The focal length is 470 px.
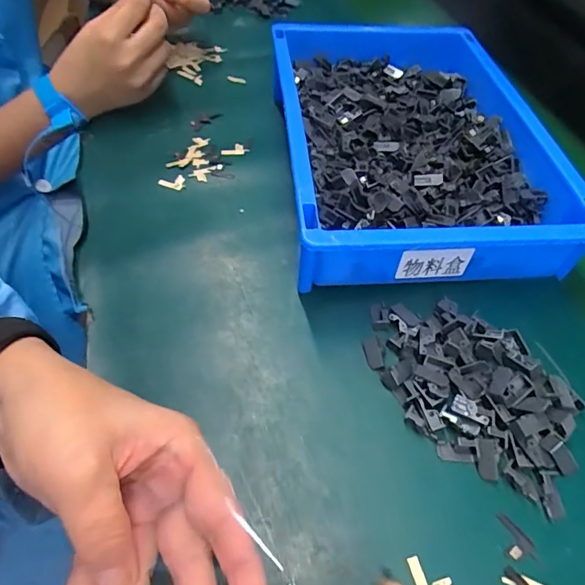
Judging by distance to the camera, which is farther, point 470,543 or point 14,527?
point 14,527

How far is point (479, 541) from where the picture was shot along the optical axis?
9.86 inches

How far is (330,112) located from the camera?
420mm

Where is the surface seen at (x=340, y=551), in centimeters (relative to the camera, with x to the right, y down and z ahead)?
(2.5, 13.2, 24.8)

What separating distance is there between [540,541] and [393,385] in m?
0.11

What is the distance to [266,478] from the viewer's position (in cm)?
26.9

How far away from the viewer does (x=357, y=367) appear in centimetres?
31.1

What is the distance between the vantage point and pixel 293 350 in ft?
1.06

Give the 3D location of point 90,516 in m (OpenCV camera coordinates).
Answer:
(-0.072, 0.080, 0.172)

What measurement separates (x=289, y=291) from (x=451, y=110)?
0.817 ft

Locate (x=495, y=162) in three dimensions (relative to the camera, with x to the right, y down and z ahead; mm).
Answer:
(167, -107, 384)

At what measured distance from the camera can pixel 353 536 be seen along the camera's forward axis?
0.25m

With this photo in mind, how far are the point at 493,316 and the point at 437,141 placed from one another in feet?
0.55

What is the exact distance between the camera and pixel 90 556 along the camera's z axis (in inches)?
6.80

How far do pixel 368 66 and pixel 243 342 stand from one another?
1.092 feet

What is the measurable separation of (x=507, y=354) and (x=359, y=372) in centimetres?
9.4

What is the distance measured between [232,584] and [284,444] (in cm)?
9.9

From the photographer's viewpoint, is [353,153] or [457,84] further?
[457,84]

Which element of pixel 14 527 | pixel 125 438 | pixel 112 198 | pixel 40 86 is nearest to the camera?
pixel 125 438

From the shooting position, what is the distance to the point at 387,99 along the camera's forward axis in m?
0.45

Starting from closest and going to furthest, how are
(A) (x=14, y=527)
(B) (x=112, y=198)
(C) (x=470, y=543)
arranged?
(C) (x=470, y=543) < (A) (x=14, y=527) < (B) (x=112, y=198)

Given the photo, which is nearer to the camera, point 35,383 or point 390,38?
point 35,383

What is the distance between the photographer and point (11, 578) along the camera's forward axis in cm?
33.5
